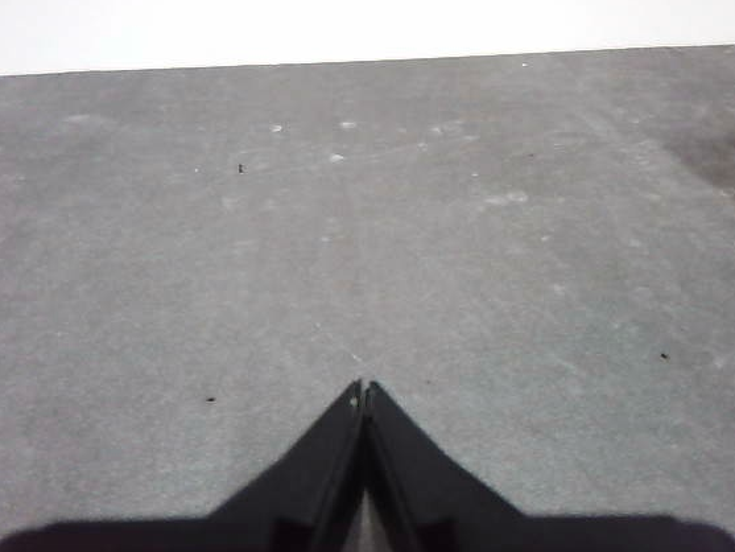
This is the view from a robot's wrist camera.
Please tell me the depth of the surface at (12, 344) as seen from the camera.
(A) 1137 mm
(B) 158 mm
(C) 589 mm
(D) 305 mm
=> D
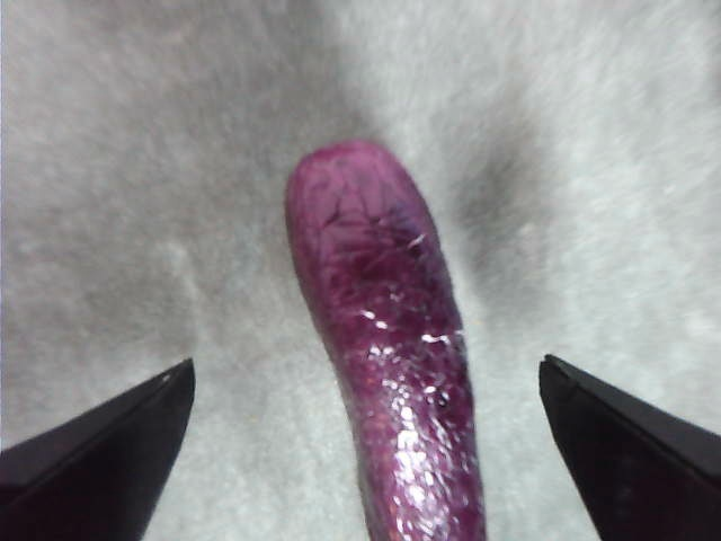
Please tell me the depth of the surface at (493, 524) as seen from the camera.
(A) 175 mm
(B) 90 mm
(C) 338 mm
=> A
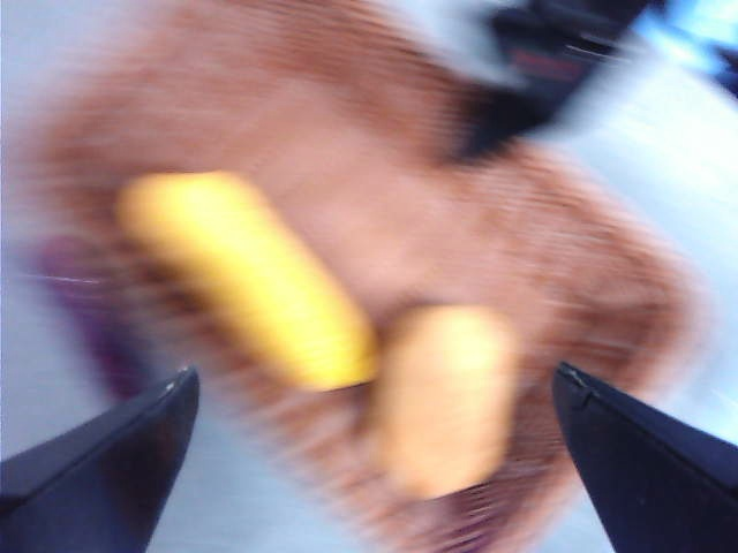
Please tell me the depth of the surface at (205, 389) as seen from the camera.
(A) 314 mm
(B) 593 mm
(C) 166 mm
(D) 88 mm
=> A
